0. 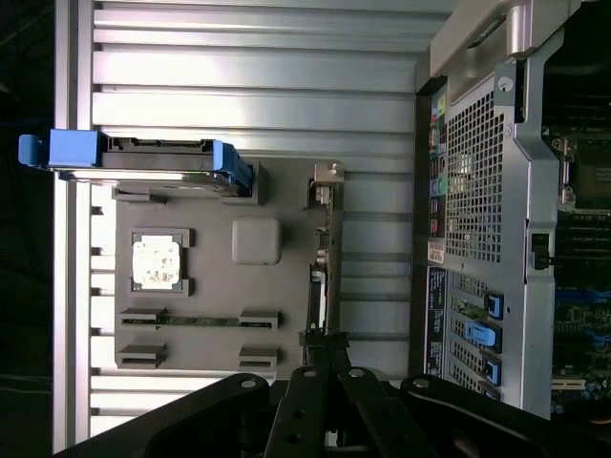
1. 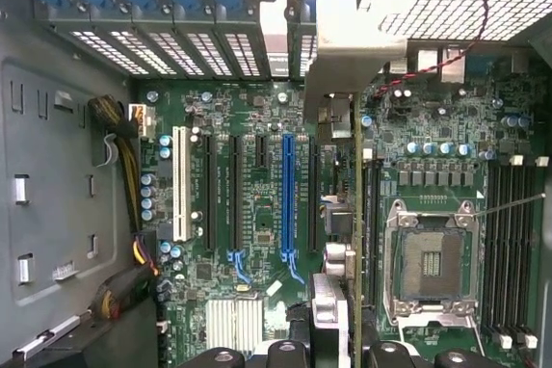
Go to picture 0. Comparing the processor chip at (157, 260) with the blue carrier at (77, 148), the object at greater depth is the processor chip.
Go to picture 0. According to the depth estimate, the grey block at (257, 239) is 22.4 centimeters from the camera.
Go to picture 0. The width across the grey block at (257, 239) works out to 2.9 centimeters.
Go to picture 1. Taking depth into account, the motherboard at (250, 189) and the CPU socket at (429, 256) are 15.3 centimeters apart.
